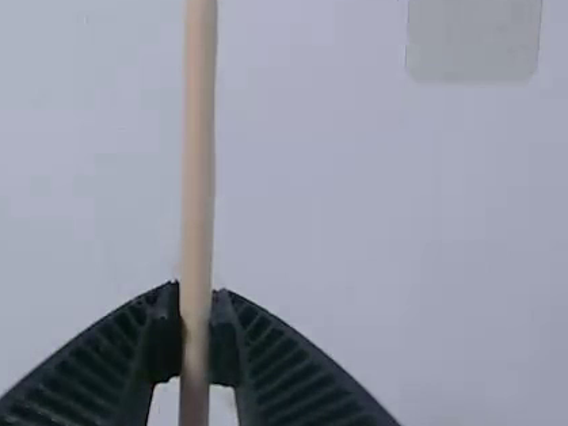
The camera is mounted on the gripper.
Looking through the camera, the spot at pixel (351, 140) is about 30.6 cm away.
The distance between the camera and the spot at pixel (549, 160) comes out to 29.0 cm.
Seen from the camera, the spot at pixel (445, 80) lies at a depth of 29.3 cm.
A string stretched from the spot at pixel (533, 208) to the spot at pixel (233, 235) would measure 14.5 cm.
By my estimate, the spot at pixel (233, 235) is 32.2 cm from the camera.
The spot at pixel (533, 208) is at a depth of 29.6 cm.
